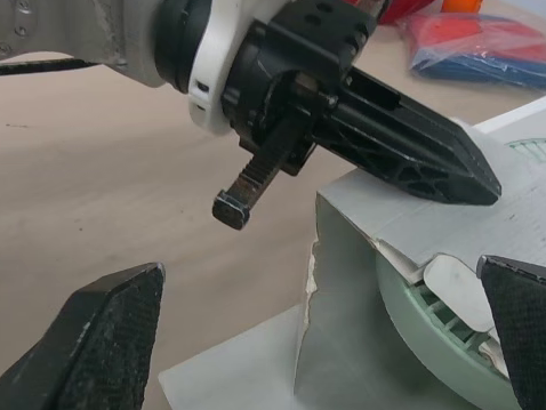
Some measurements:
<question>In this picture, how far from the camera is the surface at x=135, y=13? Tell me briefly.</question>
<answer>It's about 15.5 centimetres away.</answer>
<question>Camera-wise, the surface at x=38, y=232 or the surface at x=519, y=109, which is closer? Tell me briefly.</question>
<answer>Looks like the surface at x=519, y=109.</answer>
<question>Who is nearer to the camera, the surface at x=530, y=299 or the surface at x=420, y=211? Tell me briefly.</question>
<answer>the surface at x=530, y=299</answer>
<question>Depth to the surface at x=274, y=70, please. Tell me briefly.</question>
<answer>Approximately 14.9 centimetres.</answer>
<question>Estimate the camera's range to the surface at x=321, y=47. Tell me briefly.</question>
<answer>Its depth is about 14.6 centimetres.</answer>
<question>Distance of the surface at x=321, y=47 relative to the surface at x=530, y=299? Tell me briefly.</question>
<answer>Estimated: 10.0 centimetres.</answer>
